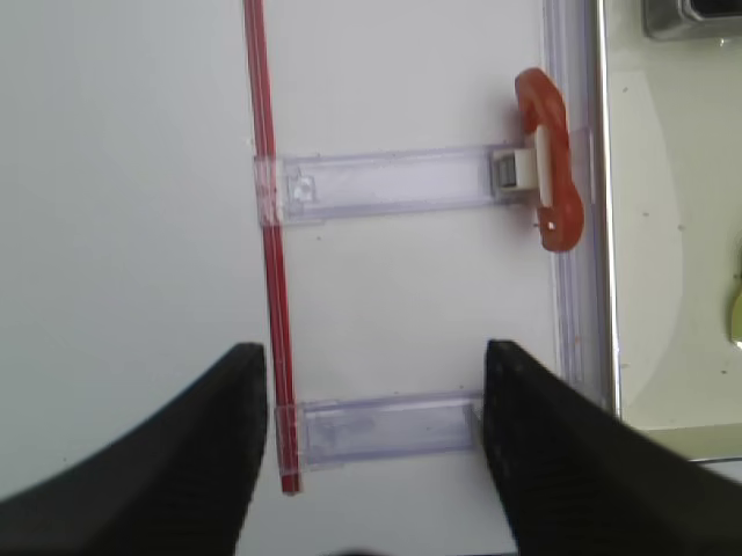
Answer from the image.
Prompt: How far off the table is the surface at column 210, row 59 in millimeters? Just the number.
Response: 0

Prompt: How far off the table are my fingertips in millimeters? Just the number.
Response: 205

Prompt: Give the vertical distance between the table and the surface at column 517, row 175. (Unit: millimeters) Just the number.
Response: 41

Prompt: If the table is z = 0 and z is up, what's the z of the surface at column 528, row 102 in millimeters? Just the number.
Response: 44

